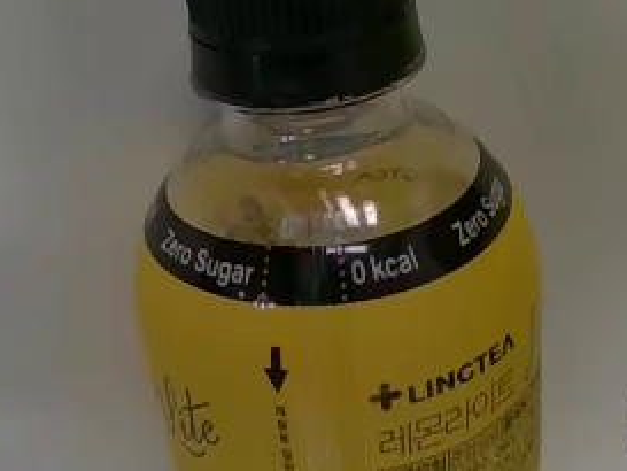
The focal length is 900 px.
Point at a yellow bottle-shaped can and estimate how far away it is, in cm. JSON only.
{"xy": [345, 444], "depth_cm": 11.9}
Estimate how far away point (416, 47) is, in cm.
12.2
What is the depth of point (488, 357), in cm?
12.1
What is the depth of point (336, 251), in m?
0.115
